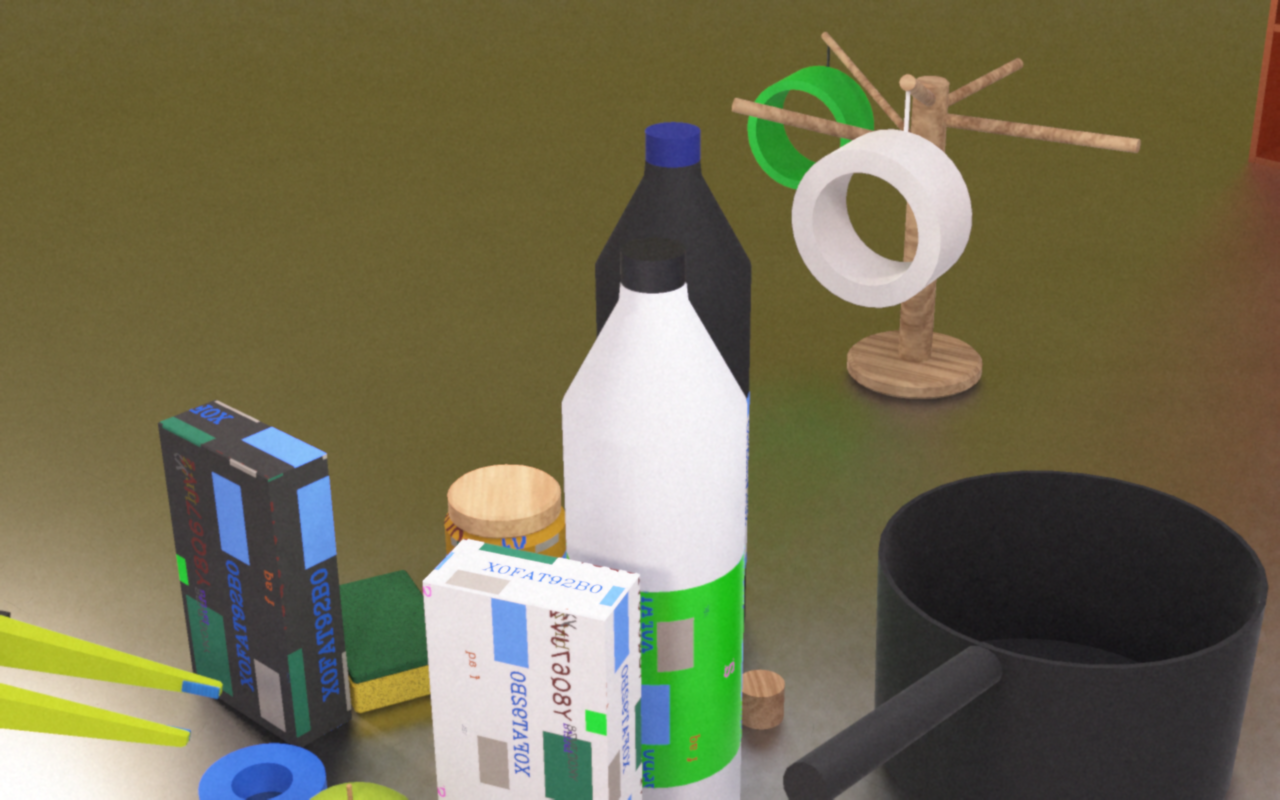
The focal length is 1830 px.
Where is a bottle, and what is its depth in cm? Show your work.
Location: (667, 515)
Edge pixels: (566, 518), (744, 518)
Apparent size = 744 − 566 = 178 px
Actual size ≈ 8.5 cm
Distance = focal length × actual size / apparent size = 1830 × 8.5 / 178 = 87.4 cm
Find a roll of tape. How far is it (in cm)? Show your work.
Location: (841, 244)
Edge pixels: (810, 270), (952, 163)
Apparent size = √((952 − 810)² + (270 − 163)²) = 178 px
Actual size ≈ 11.6 cm
Distance = focal length × actual size / apparent size = 1830 × 11.6 / 178 = 119.3 cm
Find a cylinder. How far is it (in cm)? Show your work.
Location: (762, 699)
Edge pixels: (763, 670), (763, 728)
Apparent size = 728 − 670 = 58 px
Actual size ≈ 3.2 cm
Distance = focal length × actual size / apparent size = 1830 × 3.2 / 58 = 101.0 cm
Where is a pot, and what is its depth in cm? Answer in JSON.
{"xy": [1062, 604], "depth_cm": 108.3}
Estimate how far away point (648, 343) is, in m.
0.83
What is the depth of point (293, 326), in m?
1.54
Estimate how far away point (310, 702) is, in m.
1.01
